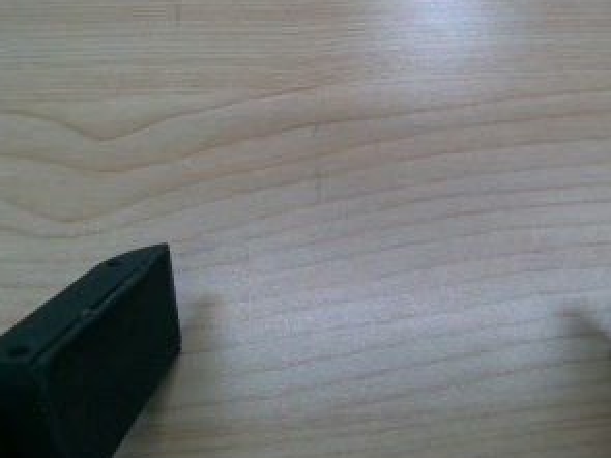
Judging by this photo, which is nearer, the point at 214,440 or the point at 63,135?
the point at 214,440

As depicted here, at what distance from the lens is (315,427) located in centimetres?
9.6

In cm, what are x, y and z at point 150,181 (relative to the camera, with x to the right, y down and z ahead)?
(-4.1, -1.3, 12.7)

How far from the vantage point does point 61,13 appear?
15.7 centimetres

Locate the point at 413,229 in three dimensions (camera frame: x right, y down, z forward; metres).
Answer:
(0.028, 0.000, 0.112)

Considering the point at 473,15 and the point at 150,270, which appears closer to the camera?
the point at 150,270

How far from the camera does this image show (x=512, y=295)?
0.103 metres

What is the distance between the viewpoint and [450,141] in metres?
0.122

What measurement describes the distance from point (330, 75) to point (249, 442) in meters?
0.101

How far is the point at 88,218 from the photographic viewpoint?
124mm

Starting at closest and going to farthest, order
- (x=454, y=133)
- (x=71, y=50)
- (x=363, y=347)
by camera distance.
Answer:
1. (x=363, y=347)
2. (x=454, y=133)
3. (x=71, y=50)

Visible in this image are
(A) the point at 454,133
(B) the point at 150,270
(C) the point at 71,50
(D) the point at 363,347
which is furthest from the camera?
(C) the point at 71,50

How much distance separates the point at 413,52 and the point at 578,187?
0.207 ft

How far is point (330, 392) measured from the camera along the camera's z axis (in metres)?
0.099

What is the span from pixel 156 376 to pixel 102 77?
100 mm

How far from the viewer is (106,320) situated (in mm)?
71

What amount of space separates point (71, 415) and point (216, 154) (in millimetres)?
79

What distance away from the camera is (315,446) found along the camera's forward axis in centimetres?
9.5

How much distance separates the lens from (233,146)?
128 mm

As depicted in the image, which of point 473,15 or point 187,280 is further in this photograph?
point 473,15

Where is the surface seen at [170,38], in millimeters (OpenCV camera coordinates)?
(-42, -60, 148)

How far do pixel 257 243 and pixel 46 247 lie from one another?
0.054 m

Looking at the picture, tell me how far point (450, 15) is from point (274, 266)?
0.326ft
